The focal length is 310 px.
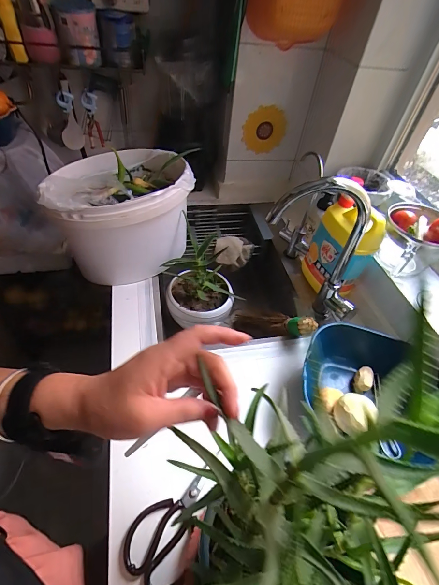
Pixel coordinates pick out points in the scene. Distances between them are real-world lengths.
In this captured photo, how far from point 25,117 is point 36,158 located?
17.0cm

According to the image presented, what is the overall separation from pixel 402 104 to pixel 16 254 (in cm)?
116.1

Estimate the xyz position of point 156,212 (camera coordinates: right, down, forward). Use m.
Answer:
(-0.134, -0.170, 0.652)

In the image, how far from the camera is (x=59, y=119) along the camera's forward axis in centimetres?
93.1

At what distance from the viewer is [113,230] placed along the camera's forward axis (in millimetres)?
641

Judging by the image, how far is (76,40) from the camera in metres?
0.819

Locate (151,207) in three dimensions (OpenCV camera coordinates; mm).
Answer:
(-143, -178, 638)

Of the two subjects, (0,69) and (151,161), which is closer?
(151,161)

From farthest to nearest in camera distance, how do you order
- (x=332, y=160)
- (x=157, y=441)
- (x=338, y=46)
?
(x=332, y=160), (x=338, y=46), (x=157, y=441)

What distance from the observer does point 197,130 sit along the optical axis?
951 millimetres

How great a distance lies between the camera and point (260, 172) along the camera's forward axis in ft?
3.402

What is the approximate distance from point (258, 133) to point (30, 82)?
0.689 meters

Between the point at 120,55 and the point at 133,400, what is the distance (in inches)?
36.56

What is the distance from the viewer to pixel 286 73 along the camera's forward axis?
2.855ft

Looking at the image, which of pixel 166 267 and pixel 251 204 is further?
pixel 251 204

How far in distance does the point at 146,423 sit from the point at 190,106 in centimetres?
92.2

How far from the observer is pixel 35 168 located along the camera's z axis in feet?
2.826

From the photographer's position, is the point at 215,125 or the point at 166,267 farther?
the point at 215,125

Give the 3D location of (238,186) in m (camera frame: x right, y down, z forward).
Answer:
(0.064, -0.368, 1.059)

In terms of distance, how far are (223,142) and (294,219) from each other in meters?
0.351

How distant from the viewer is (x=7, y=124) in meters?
0.897

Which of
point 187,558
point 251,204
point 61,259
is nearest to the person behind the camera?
point 187,558

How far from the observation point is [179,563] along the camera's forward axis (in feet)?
1.374
